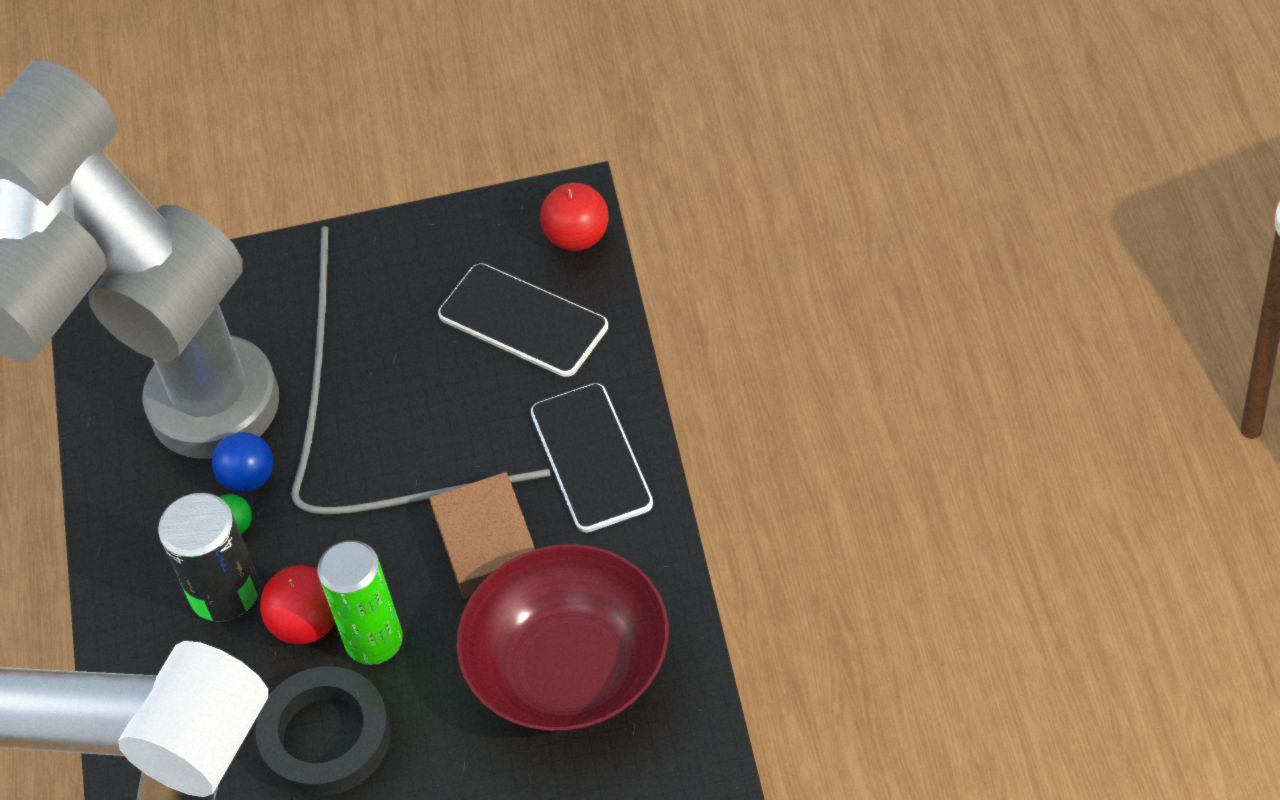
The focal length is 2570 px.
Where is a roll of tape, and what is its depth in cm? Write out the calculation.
Pixel: (336, 769)
Edges: (262, 755), (384, 706)
Apparent span = sqrt((384 - 262)^2 + (755 - 706)^2) = 131 px
Actual span: about 11.4 cm
Distance from the camera = focal length * actual span / apparent span = 2570 * 11.4 / 131 = 223.6 cm
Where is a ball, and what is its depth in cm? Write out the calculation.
Pixel: (242, 462)
Edges: (212, 462), (272, 462)
Apparent span = 272 - 212 = 60 px
Actual span: about 5.5 cm
Distance from the camera = focal length * actual span / apparent span = 2570 * 5.5 / 60 = 235.6 cm
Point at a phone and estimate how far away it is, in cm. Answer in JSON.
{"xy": [523, 319], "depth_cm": 249.9}
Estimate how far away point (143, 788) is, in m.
1.888
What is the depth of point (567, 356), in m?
2.469
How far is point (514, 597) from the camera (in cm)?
229.8
